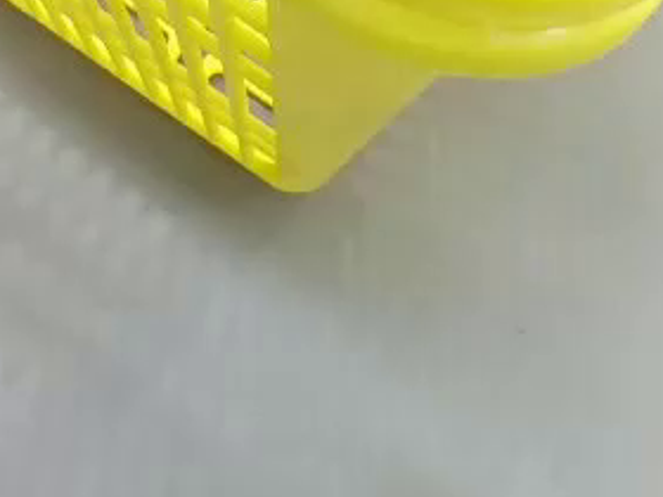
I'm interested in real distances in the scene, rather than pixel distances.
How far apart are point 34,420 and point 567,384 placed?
0.16 meters

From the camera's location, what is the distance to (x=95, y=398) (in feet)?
0.80

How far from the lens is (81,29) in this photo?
233mm

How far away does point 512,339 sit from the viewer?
0.865 feet

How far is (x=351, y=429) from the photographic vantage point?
0.25 meters

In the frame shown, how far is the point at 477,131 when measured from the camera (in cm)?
28.0

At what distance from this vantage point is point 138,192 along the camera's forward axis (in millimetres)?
261

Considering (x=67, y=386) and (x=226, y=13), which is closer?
(x=226, y=13)

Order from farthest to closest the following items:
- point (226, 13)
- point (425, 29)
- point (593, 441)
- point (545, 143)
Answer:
point (545, 143)
point (593, 441)
point (226, 13)
point (425, 29)

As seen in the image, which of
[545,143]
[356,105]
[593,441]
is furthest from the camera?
[545,143]

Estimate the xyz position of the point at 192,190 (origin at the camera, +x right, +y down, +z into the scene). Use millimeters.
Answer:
(-43, -18, 263)

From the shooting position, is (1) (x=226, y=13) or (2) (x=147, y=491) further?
(2) (x=147, y=491)

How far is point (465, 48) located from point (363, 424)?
0.605 feet

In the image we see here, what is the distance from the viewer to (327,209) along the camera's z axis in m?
0.27

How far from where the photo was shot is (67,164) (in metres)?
0.26

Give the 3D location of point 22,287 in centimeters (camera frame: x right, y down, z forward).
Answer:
(-9.4, 1.1, 24.9)

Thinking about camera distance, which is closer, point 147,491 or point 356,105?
point 356,105

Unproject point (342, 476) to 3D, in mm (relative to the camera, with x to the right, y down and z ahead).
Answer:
(3, 67, 247)

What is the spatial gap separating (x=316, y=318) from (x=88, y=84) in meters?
0.10

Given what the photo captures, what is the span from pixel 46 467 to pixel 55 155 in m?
0.10

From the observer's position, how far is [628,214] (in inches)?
11.02

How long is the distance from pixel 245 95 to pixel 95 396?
0.11m

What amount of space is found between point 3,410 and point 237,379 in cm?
7.1
